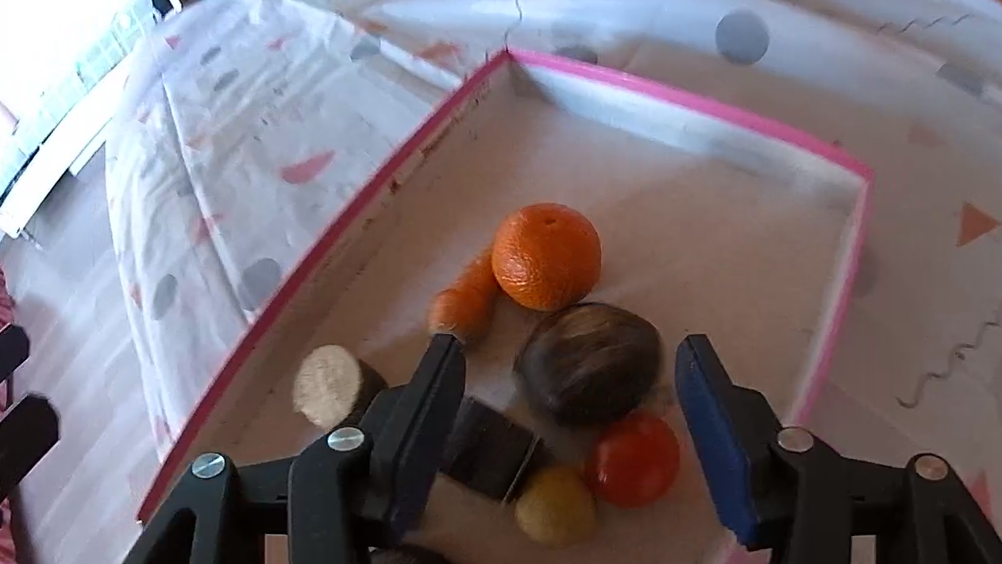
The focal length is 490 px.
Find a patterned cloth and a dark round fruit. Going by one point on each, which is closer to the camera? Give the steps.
Patterned cloth: at (903, 66), depth ≈ 21.2 cm
Dark round fruit: at (586, 367), depth ≈ 14.2 cm
Compare the depths: 14.2 < 21.2
Closer: dark round fruit
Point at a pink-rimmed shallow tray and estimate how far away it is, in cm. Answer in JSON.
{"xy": [731, 223], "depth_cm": 19.6}
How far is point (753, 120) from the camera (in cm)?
19.4
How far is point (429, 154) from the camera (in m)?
0.224
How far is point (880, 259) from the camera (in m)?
0.181
